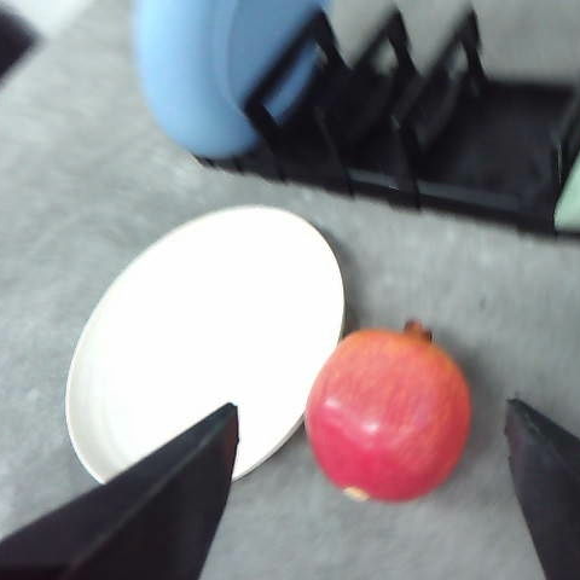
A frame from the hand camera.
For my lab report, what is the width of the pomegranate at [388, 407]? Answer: Something like 75 millimeters.
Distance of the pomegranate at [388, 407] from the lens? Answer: It's about 228 millimeters away.
